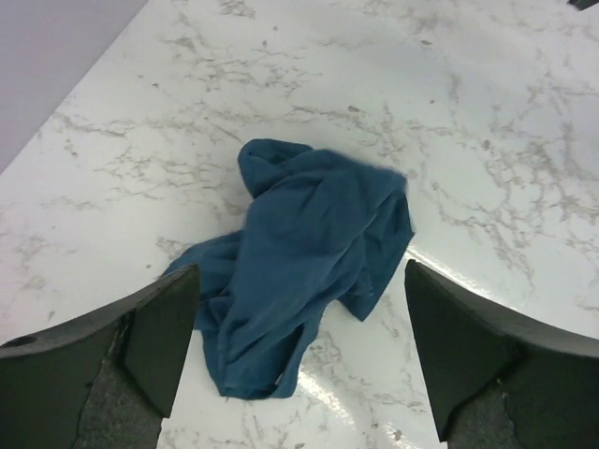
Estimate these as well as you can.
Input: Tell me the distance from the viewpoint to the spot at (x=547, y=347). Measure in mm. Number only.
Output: 67
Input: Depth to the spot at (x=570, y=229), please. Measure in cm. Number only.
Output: 41.0
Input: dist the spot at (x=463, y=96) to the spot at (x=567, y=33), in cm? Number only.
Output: 15.7
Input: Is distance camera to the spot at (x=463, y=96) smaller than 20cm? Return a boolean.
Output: false
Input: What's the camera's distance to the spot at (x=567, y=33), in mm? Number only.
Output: 451
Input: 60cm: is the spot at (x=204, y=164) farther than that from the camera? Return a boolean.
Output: false
